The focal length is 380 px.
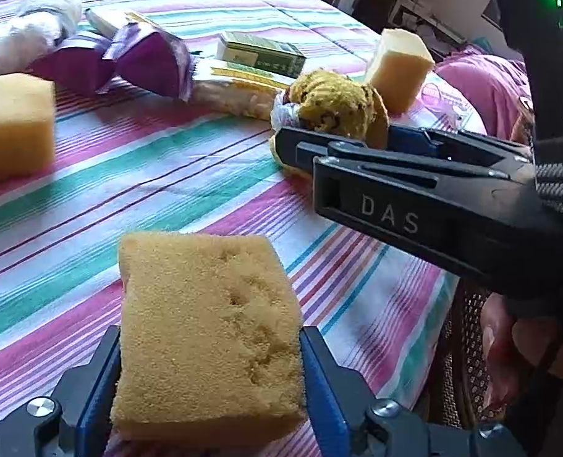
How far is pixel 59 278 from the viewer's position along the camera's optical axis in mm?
125

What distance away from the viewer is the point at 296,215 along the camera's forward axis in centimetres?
20.2

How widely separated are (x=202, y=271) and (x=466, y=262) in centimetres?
7.8

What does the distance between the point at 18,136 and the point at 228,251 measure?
104 millimetres

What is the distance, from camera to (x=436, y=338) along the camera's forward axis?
0.20 m

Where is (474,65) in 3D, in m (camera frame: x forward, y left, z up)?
(0.905, -0.566, 0.448)

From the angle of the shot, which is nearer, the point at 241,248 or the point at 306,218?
the point at 241,248

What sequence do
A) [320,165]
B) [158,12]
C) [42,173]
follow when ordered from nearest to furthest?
[320,165]
[42,173]
[158,12]

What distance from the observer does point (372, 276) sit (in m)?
0.20

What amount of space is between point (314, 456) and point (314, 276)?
83 mm

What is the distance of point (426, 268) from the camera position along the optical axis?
0.22 metres

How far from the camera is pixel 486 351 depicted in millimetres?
133

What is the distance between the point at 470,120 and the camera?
0.50 metres

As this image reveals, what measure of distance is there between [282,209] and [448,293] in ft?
0.39

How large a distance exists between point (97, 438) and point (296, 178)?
0.18 meters

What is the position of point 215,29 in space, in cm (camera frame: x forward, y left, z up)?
(35.7, 6.1, 21.0)

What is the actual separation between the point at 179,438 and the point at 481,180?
0.12 meters

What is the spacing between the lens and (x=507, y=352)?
0.411 feet

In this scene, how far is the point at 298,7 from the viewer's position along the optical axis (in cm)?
55.8

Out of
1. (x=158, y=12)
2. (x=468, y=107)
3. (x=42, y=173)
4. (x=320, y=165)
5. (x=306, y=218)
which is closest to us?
(x=320, y=165)

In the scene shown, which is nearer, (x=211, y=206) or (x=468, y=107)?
(x=211, y=206)

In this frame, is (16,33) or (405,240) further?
(16,33)

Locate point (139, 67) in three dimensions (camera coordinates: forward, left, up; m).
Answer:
(0.199, 0.081, 0.097)
